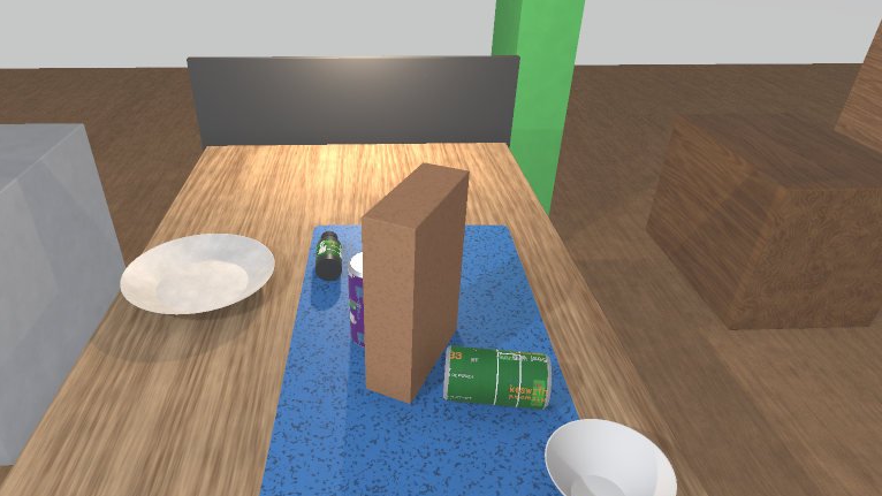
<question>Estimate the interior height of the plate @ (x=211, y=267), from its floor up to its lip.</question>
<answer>~28 mm.</answer>
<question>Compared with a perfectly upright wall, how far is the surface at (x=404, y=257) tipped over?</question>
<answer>~0°.</answer>
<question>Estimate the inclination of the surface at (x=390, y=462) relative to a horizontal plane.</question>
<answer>~0°.</answer>
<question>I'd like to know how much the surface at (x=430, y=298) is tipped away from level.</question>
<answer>~90°.</answer>
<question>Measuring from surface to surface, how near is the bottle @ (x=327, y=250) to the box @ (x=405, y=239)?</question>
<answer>~152 mm.</answer>
